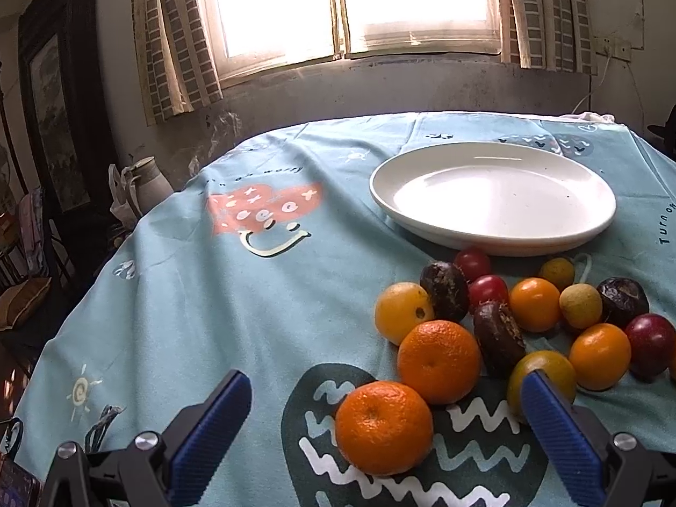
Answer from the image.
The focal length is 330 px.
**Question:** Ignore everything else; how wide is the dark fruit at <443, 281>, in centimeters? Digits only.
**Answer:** 2.3

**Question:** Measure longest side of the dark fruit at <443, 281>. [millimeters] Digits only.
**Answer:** 40

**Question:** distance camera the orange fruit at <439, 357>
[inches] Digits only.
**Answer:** 6.2

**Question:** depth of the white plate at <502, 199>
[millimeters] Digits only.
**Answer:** 329

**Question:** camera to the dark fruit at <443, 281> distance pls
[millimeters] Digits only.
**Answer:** 198

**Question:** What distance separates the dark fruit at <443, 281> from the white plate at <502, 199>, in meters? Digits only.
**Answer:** 0.180

